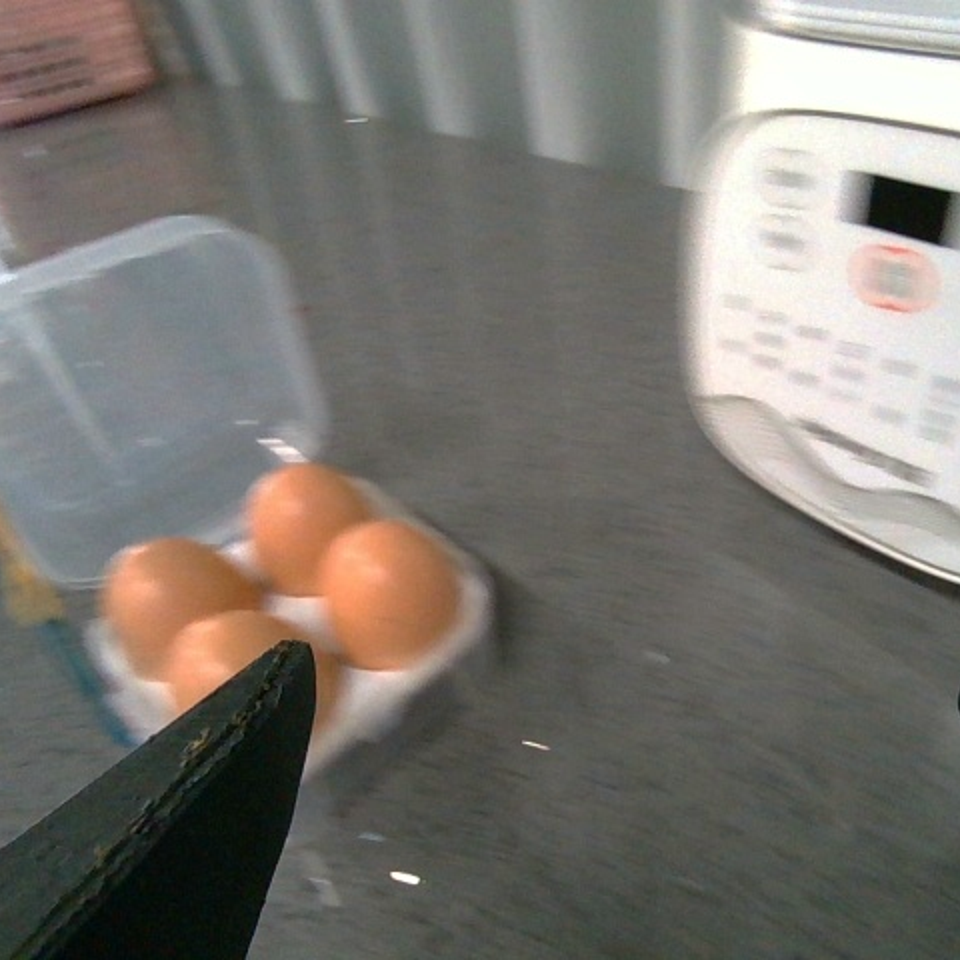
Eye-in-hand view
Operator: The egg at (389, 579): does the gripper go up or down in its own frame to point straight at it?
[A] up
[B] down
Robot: B
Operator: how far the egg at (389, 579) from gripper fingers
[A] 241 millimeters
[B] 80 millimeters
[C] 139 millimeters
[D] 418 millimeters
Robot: C
